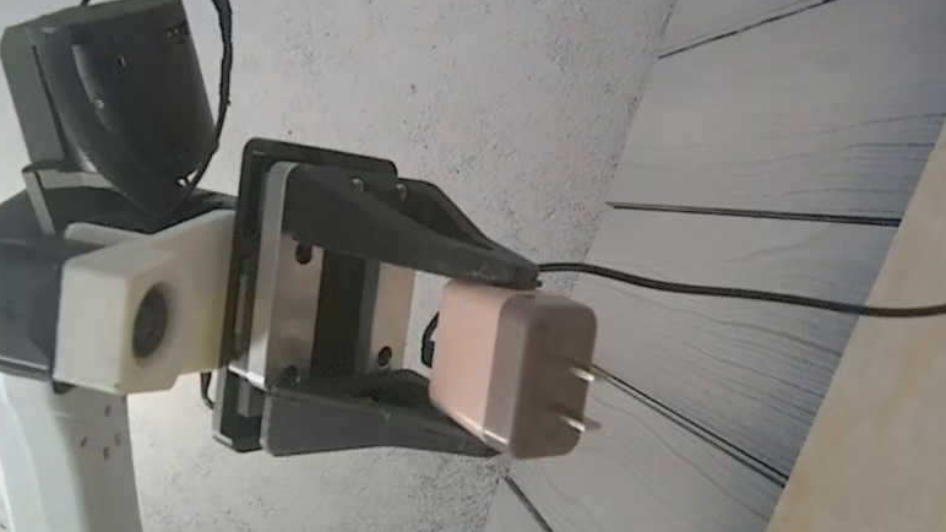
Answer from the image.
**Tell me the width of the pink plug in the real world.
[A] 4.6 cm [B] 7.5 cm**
A

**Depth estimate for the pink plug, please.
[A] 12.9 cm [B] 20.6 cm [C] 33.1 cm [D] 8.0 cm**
B

